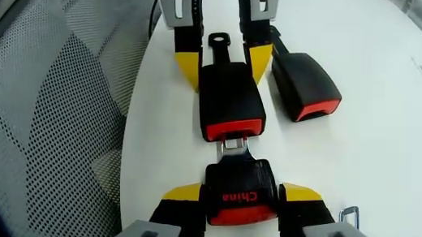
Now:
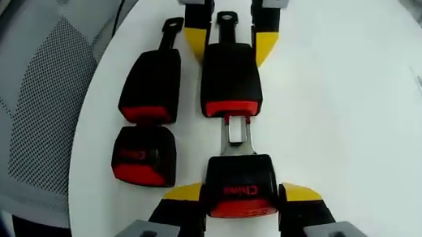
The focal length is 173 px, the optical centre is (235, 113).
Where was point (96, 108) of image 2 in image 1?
[147, 132]
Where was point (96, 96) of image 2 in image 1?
[143, 118]
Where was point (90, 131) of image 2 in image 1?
[146, 161]
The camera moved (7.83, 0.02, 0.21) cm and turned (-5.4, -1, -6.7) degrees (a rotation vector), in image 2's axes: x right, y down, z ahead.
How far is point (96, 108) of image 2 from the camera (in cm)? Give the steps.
Same point in image 1: (147, 132)
Lens distortion: too large to triangulate
Estimated depth: about 15.2 cm
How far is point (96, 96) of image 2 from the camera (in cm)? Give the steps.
Same point in image 1: (143, 118)
Lens distortion: too large to triangulate
Estimated depth: about 15.9 cm
